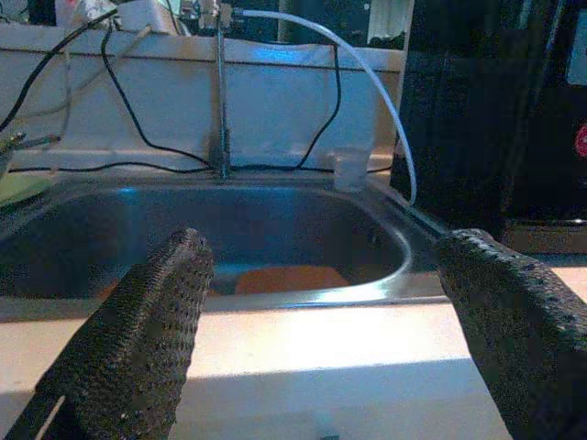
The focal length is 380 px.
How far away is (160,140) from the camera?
26.62 inches

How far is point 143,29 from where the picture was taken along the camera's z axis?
584mm

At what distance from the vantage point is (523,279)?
0.230 feet

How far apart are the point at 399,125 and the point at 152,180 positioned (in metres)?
0.420

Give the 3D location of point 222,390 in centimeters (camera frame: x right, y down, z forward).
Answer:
(-4.7, 10.8, 23.6)

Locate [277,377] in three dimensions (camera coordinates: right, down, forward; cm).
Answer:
(-1.3, 10.1, 24.1)

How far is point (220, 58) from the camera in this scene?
0.602 metres

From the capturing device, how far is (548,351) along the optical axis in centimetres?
6.2

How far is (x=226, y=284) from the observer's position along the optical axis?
0.642 meters

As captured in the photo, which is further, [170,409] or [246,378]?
[246,378]

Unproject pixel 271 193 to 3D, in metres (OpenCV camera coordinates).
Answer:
(-0.045, -0.047, 0.649)

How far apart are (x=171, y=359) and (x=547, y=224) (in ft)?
1.411

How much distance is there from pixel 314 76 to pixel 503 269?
2.187 ft

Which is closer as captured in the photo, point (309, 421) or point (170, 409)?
point (170, 409)

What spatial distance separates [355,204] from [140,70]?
1.390 feet

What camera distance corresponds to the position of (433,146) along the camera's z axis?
52.4 centimetres

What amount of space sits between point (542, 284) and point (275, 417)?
228mm

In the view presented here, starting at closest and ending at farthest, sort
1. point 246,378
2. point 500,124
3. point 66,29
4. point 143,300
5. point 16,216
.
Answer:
point 143,300, point 246,378, point 500,124, point 16,216, point 66,29

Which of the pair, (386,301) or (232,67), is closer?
(386,301)

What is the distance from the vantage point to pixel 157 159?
0.682 metres

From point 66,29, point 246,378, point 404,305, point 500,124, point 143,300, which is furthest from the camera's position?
point 66,29

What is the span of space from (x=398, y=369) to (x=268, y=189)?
0.441 metres

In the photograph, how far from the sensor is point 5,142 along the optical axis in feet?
1.435
